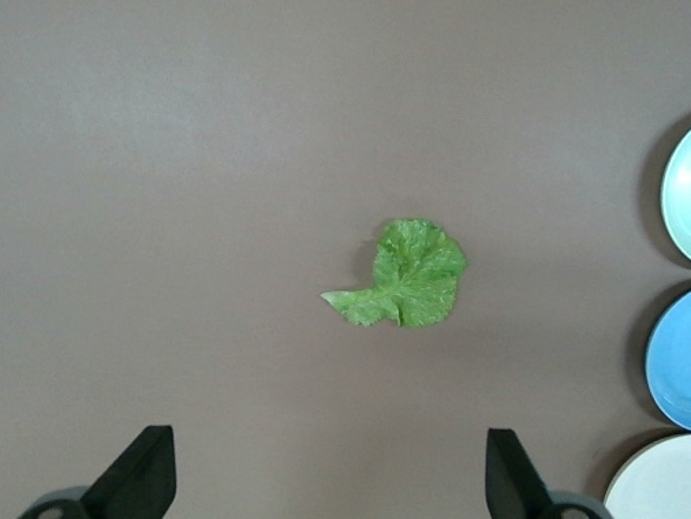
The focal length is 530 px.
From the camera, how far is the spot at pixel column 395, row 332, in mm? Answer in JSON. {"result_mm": 642}
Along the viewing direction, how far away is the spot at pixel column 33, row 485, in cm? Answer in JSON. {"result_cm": 66.4}
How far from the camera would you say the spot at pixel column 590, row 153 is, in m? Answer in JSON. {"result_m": 0.611}
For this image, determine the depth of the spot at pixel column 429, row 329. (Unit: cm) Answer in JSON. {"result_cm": 64.2}
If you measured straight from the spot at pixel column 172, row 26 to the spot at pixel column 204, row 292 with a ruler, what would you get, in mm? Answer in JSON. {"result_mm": 299}
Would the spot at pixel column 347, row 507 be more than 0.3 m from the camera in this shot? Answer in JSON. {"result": true}
